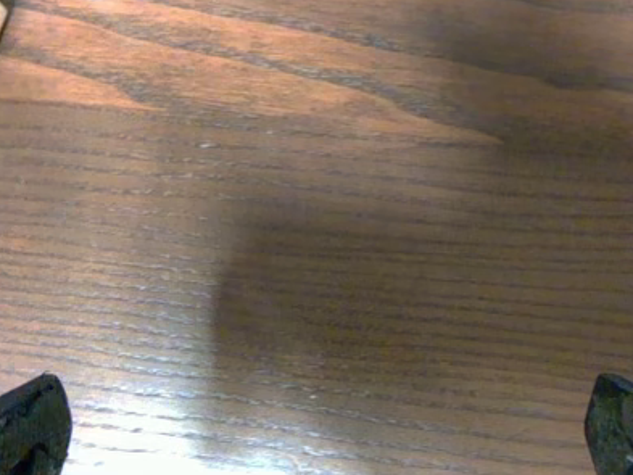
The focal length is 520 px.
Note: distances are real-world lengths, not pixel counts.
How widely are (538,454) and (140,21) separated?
17.1cm

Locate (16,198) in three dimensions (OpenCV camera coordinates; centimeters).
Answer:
(-8.9, -1.2, 15.5)

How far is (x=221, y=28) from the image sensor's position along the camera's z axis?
161mm

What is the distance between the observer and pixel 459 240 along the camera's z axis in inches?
5.79

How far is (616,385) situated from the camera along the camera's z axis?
0.292ft

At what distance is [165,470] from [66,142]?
0.099 m

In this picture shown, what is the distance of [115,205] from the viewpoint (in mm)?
154

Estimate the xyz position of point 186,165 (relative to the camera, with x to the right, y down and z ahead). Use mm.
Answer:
(-39, -21, 155)

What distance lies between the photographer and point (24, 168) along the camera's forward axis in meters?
0.157

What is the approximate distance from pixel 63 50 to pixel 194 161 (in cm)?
5.7

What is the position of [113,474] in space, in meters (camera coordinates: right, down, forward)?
(-0.055, 0.064, 0.142)

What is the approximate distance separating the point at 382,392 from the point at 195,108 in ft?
0.323

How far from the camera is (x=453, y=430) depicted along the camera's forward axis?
0.139 metres

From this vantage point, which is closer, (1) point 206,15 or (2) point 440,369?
(2) point 440,369

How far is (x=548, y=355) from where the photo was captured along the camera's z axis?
141 mm

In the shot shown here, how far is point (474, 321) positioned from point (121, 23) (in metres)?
0.140

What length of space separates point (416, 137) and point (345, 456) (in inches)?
3.59

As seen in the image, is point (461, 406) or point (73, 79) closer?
point (461, 406)

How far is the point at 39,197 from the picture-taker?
0.509 ft

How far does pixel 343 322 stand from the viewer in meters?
0.145

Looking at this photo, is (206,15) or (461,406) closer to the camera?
(461,406)
